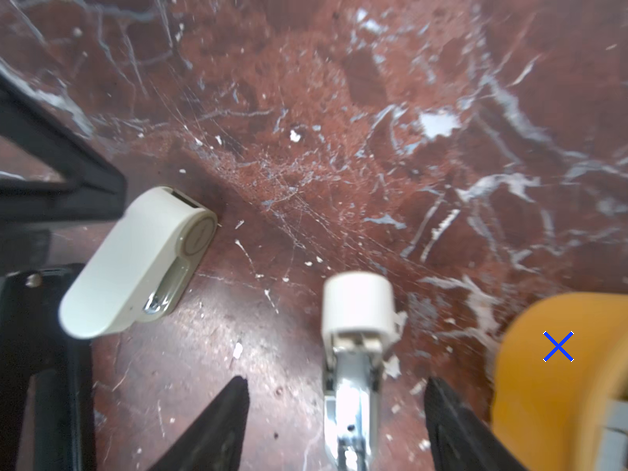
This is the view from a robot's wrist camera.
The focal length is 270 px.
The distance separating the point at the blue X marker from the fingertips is 8 centimetres.
